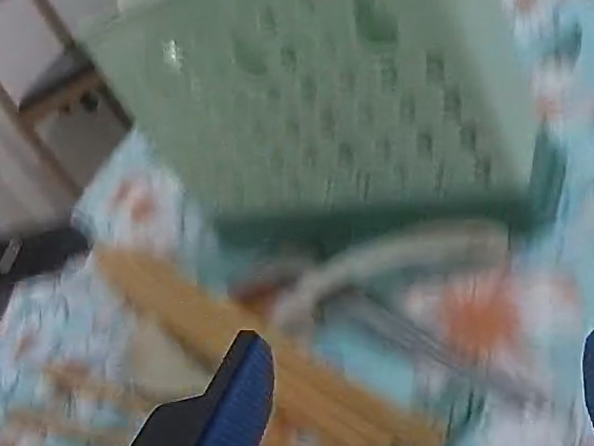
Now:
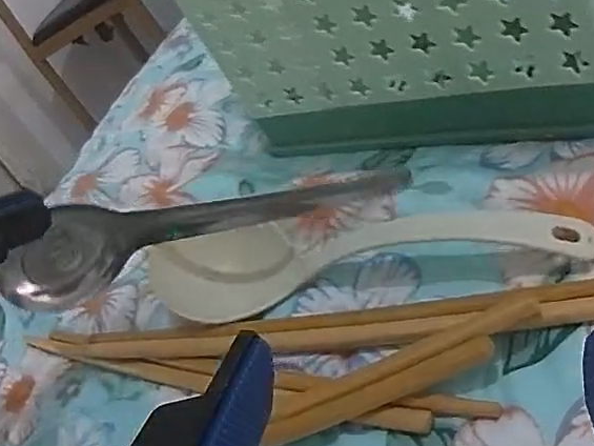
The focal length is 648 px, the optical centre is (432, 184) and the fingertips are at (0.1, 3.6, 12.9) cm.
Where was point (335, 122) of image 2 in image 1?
[275, 219]
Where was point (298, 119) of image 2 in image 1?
[242, 215]
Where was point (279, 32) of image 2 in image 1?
[220, 137]
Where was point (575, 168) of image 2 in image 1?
[484, 268]
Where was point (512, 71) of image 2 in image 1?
[425, 176]
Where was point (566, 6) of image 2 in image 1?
[469, 120]
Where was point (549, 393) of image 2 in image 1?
out of view
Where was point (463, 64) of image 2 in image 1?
[382, 169]
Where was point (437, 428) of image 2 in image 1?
out of view
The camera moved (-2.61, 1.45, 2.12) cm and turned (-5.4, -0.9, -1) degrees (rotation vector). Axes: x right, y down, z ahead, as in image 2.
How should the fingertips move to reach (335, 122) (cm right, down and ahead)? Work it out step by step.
Match in image 1: (275, 219)
Lens distortion: small
Without the rotation = (275, 219) rotated by (5.4, 0.9, 1) degrees = (286, 155)
Disparity in x = 286 − 335 = -49 px
Pixels from centre = 286 − 432 = -146 px
Depth = (focal length × move right − pixels from centre × move ahead) ÷ disparity = (648 × (-2.61) − (-146) × 2.12) ÷ (-49) = (-1691.28 − (-309.52)) ÷ (-49) = -1381.76 ÷ (-49) = 28.2 cm
Right of the camera = (x − centre x) × depth ÷ focal length = (335 − 432) × 28.2 ÷ 648 = -4.2 cm
Down from the camera = (y − centre y) × depth ÷ focal length = (122 − 184) × 28.2 ÷ 648 = -2.7 cm
Offset = (right, down, depth) − fingertips = (-4.2, -2.7, 28.2) − (0.1, 3.6, 12.9) = (-4.3, -6.3, 15.3) cm
If I closed now, would that point be between the fingertips? no
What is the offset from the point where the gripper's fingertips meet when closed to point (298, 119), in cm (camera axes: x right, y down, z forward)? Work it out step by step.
Match in image 1: (242, 215)
Lens distortion: small
Without the rotation = (242, 215) rotated by (5.4, 0.9, 1) degrees = (253, 151)
Disparity in x = 253 − 298 = -45 px
Pixels from centre = 253 − 432 = -179 px
Depth = (focal length × move right − pixels from centre × move ahead) ÷ disparity = (648 × (-2.61) − (-179) × 2.12) ÷ (-45) = (-1691.28 − (-379.48)) ÷ (-45) = -1311.8 ÷ (-45) = 29.2 cm
Right of the camera ≈ -6.2 cm
Down from the camera ≈ -3.0 cm
Offset = (right, down, depth) − fingertips = (-6.2, -3.0, 29.2) − (0.1, 3.6, 12.9) = (-6.3, -6.6, 16.3) cm
If I closed now, would that point be between the fingertips? no
